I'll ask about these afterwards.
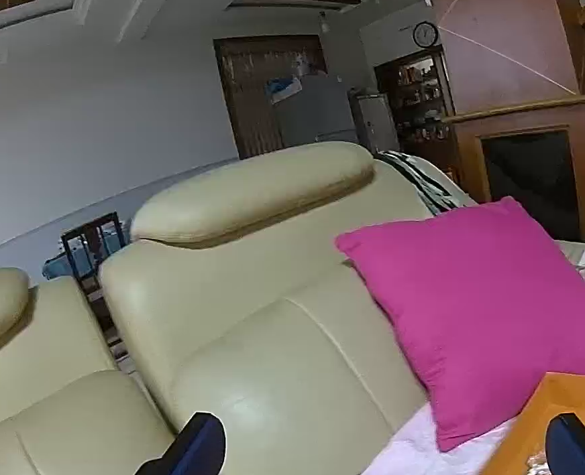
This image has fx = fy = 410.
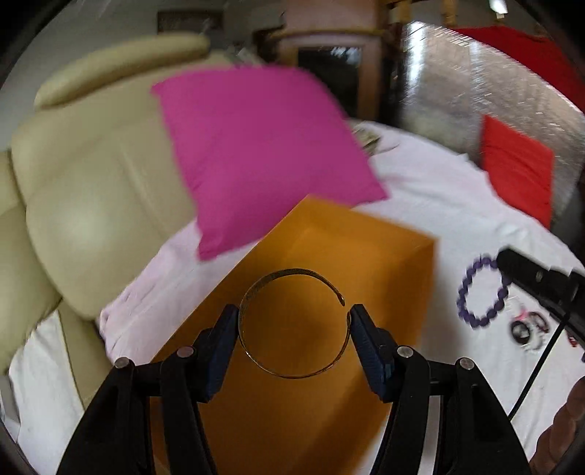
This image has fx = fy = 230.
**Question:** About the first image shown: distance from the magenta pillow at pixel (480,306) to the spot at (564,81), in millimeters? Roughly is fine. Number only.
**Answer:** 714

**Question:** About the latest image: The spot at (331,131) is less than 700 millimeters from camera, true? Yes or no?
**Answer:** yes

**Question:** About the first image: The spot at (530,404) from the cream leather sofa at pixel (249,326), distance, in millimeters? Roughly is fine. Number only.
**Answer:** 421

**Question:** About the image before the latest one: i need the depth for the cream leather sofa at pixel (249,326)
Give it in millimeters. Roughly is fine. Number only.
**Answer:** 621

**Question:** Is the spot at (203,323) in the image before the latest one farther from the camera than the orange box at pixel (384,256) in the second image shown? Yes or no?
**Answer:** yes

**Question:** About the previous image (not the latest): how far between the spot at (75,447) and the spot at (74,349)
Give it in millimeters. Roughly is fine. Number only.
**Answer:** 198

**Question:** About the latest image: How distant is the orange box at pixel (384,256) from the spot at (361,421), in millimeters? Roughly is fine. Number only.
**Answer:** 222

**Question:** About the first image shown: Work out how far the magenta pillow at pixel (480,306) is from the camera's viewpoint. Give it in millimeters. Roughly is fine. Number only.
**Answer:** 535

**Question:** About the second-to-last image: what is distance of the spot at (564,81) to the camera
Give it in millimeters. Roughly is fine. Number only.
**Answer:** 826

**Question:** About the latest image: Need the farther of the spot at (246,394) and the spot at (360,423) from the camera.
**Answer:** spot at (246,394)

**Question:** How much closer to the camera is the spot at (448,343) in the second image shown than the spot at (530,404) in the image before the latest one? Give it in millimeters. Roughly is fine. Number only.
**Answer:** 223

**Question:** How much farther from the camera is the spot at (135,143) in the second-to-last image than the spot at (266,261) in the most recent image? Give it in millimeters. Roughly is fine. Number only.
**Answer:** 3580

